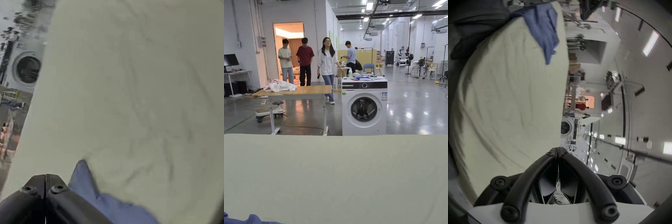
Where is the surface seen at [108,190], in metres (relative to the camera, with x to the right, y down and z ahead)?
(0.001, 0.162, 0.369)

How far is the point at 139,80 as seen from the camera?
38.6 centimetres

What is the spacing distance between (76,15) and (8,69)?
5.142 ft

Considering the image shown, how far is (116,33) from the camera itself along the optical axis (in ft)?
1.579

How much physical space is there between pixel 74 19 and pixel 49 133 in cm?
53.0

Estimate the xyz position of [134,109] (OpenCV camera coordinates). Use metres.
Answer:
(0.046, -0.004, 0.379)

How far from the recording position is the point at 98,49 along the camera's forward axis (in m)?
0.544

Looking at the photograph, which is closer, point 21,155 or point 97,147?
point 97,147

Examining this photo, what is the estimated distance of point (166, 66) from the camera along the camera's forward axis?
1.092ft

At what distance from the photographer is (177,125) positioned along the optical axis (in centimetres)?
29.5

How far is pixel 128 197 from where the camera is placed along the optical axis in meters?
0.326

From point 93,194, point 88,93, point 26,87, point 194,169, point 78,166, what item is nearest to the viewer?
point 194,169

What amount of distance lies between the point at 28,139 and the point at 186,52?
92.1cm

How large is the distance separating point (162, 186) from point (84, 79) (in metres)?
0.412

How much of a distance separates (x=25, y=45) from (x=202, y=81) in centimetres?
221.6

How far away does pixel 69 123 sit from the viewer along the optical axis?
59.2 cm

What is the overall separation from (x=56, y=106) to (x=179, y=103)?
1.783ft

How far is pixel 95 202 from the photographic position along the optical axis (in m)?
0.369

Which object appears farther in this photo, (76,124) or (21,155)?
(21,155)

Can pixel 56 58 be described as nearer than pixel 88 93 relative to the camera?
No

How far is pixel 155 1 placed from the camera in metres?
0.372

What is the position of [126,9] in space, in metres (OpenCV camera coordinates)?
(0.057, -0.273, 0.456)

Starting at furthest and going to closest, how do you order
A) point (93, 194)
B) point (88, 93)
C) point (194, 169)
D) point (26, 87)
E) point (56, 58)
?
point (26, 87) > point (56, 58) > point (88, 93) > point (93, 194) > point (194, 169)
